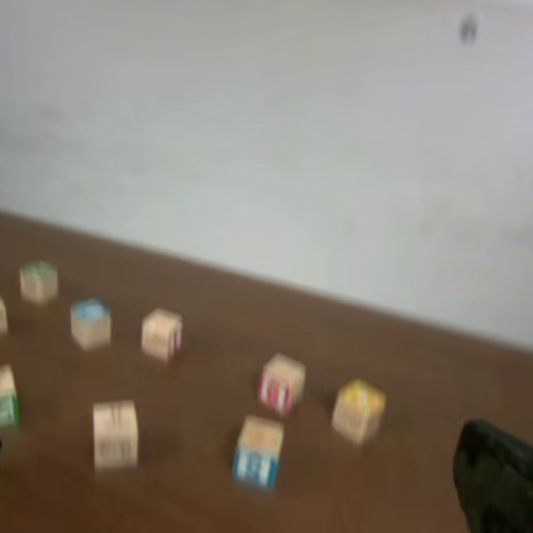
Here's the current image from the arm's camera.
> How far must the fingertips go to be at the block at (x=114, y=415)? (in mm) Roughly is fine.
282
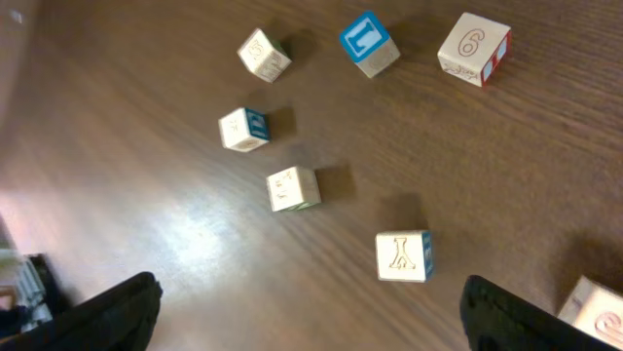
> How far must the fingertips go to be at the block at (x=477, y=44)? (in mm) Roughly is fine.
186
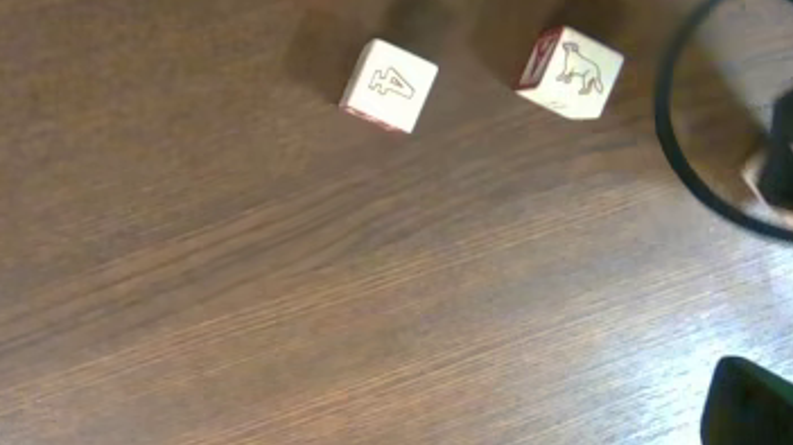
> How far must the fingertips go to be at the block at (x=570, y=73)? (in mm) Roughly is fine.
246
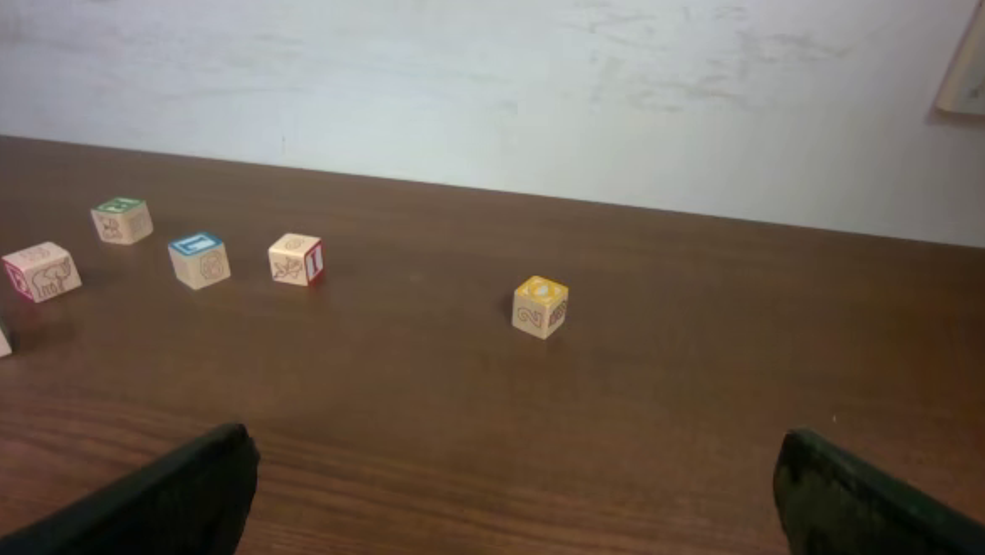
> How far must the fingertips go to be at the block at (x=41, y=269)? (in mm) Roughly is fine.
450
